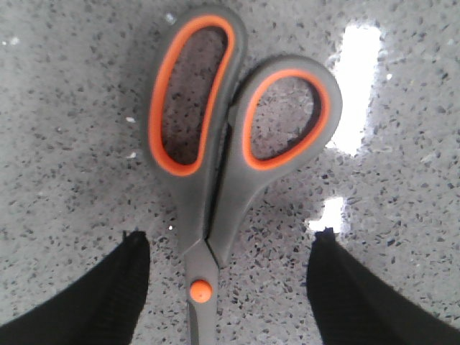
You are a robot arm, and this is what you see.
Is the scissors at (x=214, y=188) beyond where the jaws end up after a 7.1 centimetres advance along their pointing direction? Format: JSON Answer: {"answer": false}
